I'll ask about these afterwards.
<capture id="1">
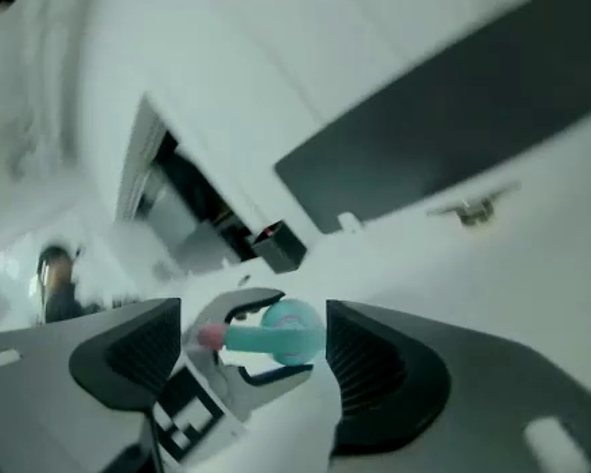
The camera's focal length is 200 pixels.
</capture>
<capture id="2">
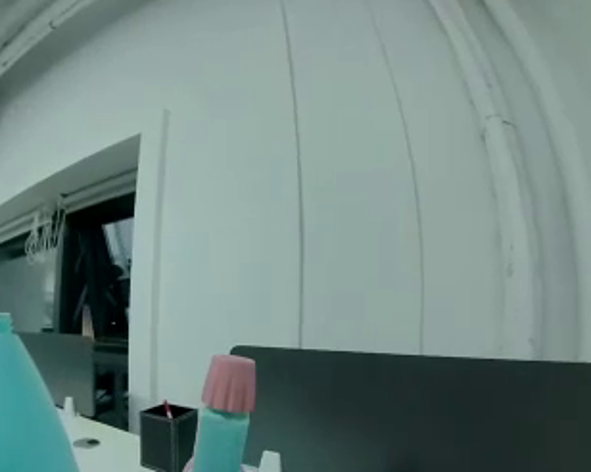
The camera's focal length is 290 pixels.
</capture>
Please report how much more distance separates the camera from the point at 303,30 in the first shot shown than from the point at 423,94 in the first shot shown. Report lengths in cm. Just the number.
15.3

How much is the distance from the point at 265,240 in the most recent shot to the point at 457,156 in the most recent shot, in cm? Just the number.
55.8

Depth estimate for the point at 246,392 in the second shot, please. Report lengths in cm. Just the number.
8.1

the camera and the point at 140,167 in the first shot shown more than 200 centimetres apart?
no

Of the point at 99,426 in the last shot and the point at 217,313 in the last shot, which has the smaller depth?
point at 99,426 in the last shot

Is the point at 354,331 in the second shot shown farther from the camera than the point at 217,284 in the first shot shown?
no

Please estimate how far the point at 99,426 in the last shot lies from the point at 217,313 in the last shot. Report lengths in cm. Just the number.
45.5

